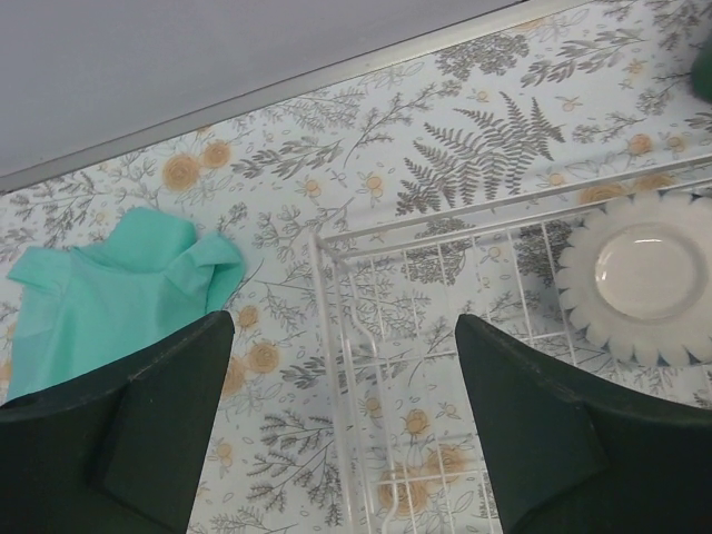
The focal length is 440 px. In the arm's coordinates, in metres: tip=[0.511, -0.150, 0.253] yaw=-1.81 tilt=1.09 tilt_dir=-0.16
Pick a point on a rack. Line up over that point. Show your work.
Rack: at (394, 283)
Where the gripper would land: (386, 346)
Gap right in the picture: about 0.007 m
Gap up in the picture: about 0.054 m
Picture right, in the arm's axes = (cos(yaw), sin(yaw)) = (cos(-1.81), sin(-1.81)) = (-0.237, -0.972)
Picture up, in the arm's axes = (-sin(yaw), cos(yaw)) = (0.972, -0.237)
Move = gap right * picture right + gap up * picture up = 0.007 * (-0.237, -0.972) + 0.054 * (0.972, -0.237) = (0.051, -0.020) m
Goal = tip + move = (0.511, -0.150) + (0.051, -0.020) = (0.562, -0.170) m
Length of the move = sqrt(0.051^2 + (-0.020)^2) = 0.055 m
Already lined up (within 0.02 m)? 0.055 >= 0.02, so no
